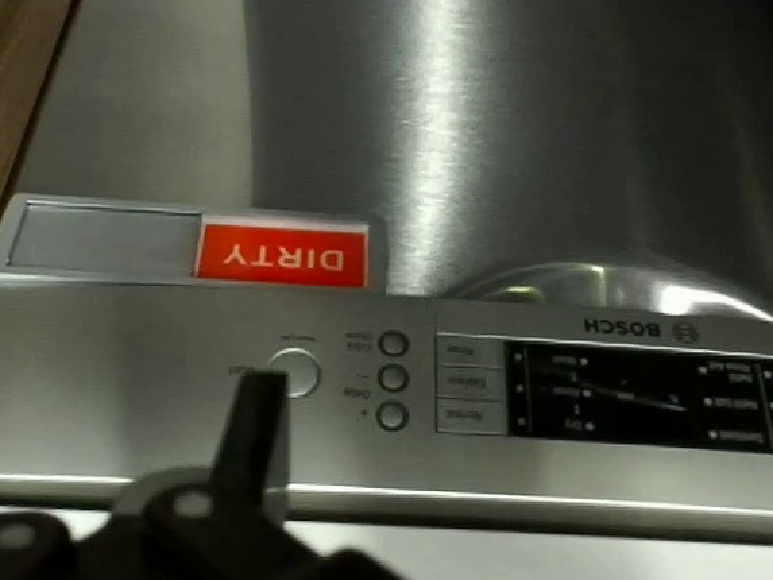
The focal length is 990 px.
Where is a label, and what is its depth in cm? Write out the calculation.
Pixel: (266, 251)
Endpoints: (198, 246), (367, 256)
Size in pixels = √((367 − 198)² + (256 − 246)²) = 169 px
Actual size ≈ 7.7 cm
Depth = focal length × actual size ÷ size in pixels = 990 × 7.7 ÷ 169 = 45.1 cm
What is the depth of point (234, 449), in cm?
13.1
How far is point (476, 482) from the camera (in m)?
0.388
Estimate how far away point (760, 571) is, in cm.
38.2
